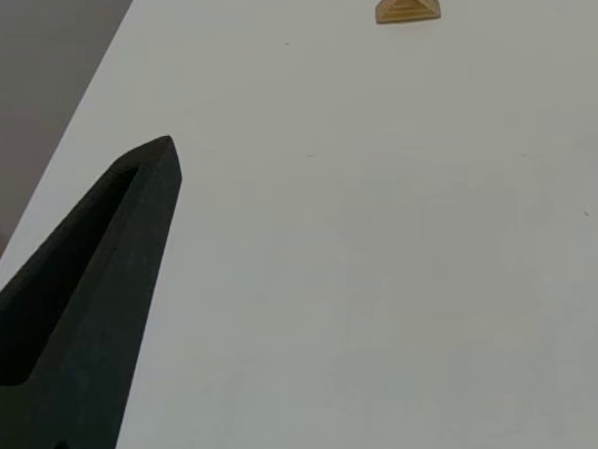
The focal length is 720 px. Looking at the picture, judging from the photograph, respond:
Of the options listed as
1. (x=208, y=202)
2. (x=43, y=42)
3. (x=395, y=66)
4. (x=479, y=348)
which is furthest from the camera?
(x=43, y=42)

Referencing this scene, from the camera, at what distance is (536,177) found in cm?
38.8

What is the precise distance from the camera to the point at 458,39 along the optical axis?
491 mm

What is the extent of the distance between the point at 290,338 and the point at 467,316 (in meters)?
0.09

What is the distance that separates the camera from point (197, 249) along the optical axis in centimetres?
40.2

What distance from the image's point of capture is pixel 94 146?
48.1cm

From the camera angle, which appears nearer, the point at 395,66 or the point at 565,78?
the point at 565,78

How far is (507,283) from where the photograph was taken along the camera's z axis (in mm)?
345

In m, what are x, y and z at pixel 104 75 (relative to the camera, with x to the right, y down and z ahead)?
(-0.137, -0.108, 0.538)

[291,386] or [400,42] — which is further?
[400,42]

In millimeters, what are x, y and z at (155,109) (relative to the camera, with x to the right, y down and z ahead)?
(-93, -77, 496)

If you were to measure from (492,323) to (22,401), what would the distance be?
0.28 m

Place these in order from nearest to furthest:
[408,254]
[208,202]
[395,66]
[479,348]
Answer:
1. [479,348]
2. [408,254]
3. [208,202]
4. [395,66]

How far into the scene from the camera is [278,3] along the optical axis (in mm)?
566

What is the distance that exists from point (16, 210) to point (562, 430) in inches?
37.07

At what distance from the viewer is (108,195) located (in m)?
0.10

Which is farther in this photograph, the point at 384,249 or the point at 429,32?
the point at 429,32

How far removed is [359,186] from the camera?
41.1 cm

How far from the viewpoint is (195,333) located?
364mm

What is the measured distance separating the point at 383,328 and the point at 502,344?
57 millimetres

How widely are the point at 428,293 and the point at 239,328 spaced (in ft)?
0.30

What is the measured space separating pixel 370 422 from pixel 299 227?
0.12 m

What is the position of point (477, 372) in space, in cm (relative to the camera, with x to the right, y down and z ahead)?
(8.0, 6.6, 31.6)
